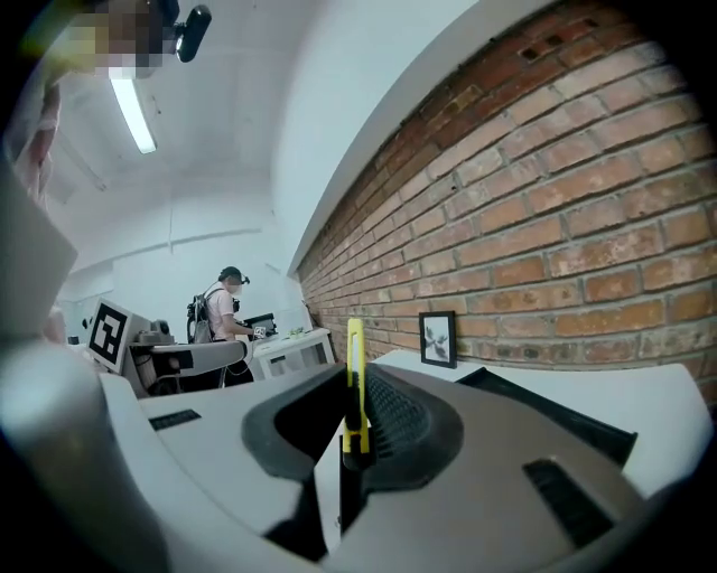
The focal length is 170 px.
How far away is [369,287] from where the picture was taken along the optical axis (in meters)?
0.734

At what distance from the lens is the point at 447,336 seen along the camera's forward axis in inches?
15.90

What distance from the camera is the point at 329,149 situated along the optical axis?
0.523m

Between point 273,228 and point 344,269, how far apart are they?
5.768 ft

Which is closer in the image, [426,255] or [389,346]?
[426,255]

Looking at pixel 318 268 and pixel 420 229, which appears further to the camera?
pixel 318 268

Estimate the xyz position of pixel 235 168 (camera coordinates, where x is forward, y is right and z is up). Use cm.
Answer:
(185.3, -182.3, 167.6)

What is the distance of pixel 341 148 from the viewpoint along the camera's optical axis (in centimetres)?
46.0

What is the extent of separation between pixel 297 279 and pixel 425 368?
6.327 ft

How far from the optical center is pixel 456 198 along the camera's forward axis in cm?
34.4

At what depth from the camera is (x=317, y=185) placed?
66.8 centimetres

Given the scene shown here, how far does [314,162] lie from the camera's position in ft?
2.175

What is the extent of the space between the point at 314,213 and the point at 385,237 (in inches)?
16.17

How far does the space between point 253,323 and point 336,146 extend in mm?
1708

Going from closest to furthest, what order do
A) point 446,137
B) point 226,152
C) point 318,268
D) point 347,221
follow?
point 446,137 < point 347,221 < point 318,268 < point 226,152

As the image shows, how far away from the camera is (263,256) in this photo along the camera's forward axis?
199.6 cm

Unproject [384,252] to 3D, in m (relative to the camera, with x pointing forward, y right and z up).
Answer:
(0.605, 0.089, 0.111)

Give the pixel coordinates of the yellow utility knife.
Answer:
[353,379]
